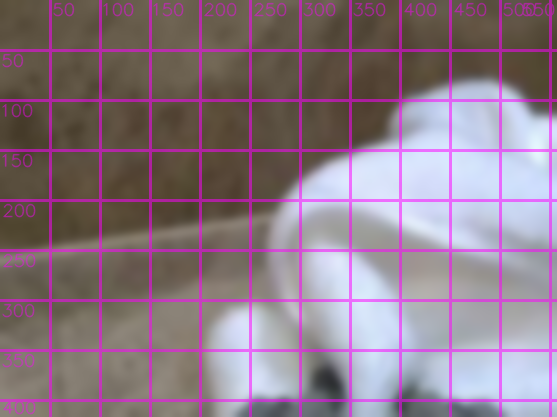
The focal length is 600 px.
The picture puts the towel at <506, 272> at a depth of 21.0 cm.
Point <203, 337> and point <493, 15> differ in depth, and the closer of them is point <203, 337>.
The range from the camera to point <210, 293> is 30.6 cm.
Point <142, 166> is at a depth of 32.2 cm.
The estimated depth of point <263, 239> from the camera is 35.0 cm.
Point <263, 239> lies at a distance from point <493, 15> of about 21.1 cm.
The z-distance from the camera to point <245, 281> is 31.8 cm.
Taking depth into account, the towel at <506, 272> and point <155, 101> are 18.9 cm apart.
